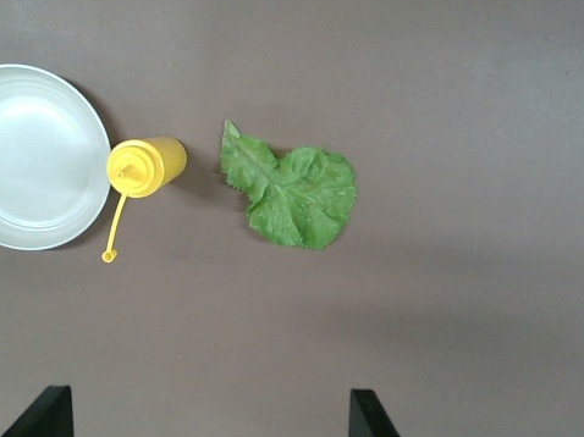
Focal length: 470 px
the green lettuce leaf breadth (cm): 10.0
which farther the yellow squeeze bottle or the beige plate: beige plate
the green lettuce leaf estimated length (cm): 14.4
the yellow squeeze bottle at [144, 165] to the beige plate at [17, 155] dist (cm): 22.9
